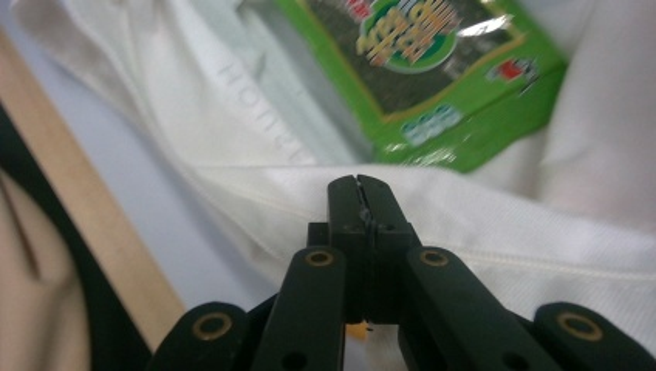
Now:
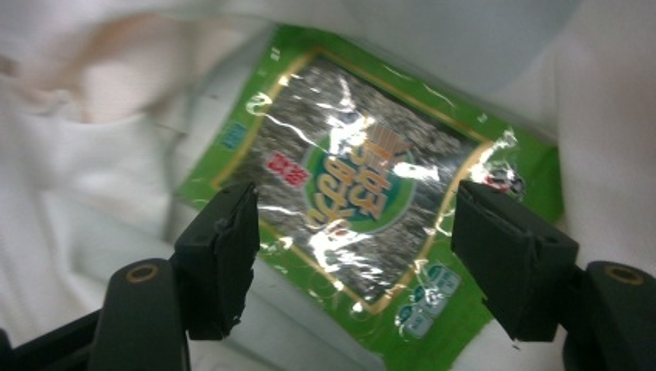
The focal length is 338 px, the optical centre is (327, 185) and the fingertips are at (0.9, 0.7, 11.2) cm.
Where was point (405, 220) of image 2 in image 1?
[433, 72]
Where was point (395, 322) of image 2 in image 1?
[398, 131]
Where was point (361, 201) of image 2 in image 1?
[403, 47]
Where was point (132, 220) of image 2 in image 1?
out of view
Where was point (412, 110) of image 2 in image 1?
out of view
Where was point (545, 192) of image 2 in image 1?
[547, 90]
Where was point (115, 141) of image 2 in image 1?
out of view
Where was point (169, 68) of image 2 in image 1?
out of view
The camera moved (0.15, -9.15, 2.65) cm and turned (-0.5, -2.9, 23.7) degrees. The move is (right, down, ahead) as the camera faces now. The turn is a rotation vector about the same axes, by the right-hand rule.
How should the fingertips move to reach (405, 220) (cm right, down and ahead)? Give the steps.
Same point in image 1: (433, 72)
Lens distortion: small
Without the rotation = (433, 72) rotated by (0.5, 2.9, -23.7) degrees = (396, 30)
Disparity in y = 30 − 220 = -190 px
Pixels from centre = 30 − 185 = -155 px
Depth = (focal length × move down − pixels from centre × move ahead) ÷ disparity = (338 × (-9.15) − (-155) × 2.65) ÷ (-190) = (-3092.7 − (-410.75)) ÷ (-190) = -2681.95 ÷ (-190) = 14.1 cm
Right of the camera = (x − centre x) × depth ÷ focal length = (405 − 327) × 14.1 ÷ 338 = 3.3 cm
Down from the camera = (y − centre y) × depth ÷ focal length = (220 − 185) × 14.1 ÷ 338 = 1.5 cm
From the fingertips = (right, down, depth) − fingertips = (3.3, 1.5, 14.1) − (0.9, 0.7, 11.2) = (2.4, 0.8, 2.9) cm
Is that point where the fingertips would close? no
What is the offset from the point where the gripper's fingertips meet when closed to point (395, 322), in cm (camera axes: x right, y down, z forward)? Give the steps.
Same point in image 1: (398, 131)
Lens distortion: small
Without the rotation = (398, 131) rotated by (0.5, 2.9, -23.7) degrees = (387, 100)
Disparity in y = 100 − 322 = -222 px
Pixels from centre = 100 − 185 = -85 px
Depth = (focal length × move down − pixels from centre × move ahead) ÷ disparity = (338 × (-9.15) − (-85) × 2.65) ÷ (-222) = (-3092.7 − (-225.25)) ÷ (-222) = -2867.45 ÷ (-222) = 12.9 cm
Right of the camera = (x − centre x) × depth ÷ focal length = (395 − 327) × 12.9 ÷ 338 = 2.6 cm
Down from the camera = (y − centre y) × depth ÷ focal length = (322 − 185) × 12.9 ÷ 338 = 5.2 cm
From the fingertips = (right, down, depth) − fingertips = (2.6, 5.2, 12.9) − (0.9, 0.7, 11.2) = (1.7, 4.5, 1.7) cm
Is that point where the fingertips would close? no
